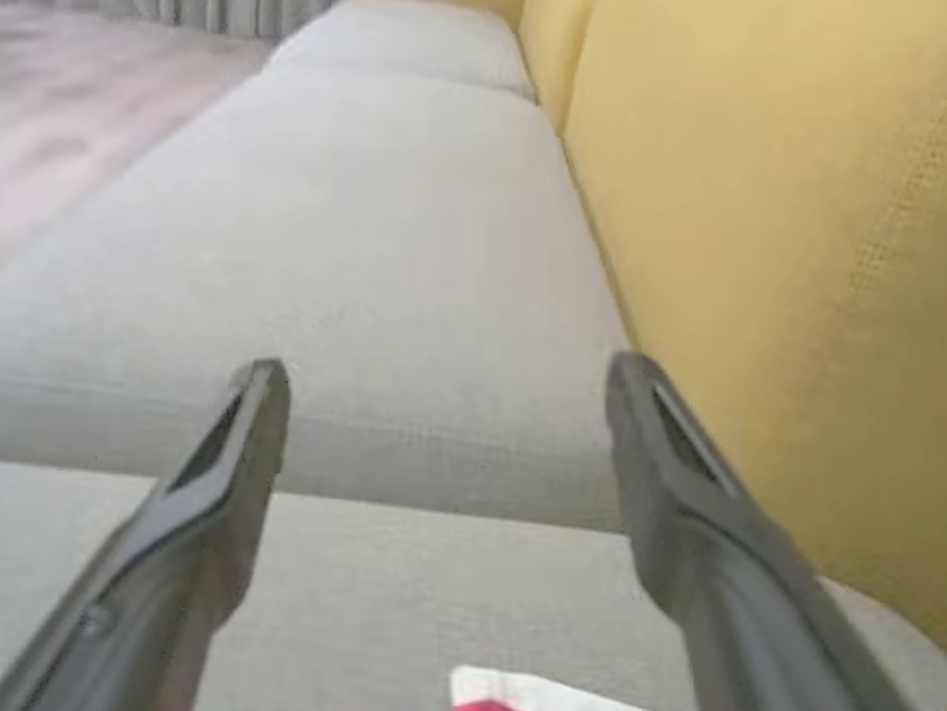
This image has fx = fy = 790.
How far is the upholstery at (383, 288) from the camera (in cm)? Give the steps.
True size: about 51.1 cm
Edges: (31, 247), (618, 316)
Apparent size = sqrt((618 - 31)^2 + (316 - 247)^2) = 591 px
Depth = focal length * true size / apparent size = 790 * 51.1 / 591 = 68.3 cm
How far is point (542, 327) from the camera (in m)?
0.655
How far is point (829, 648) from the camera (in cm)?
6.5
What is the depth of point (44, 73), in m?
2.519
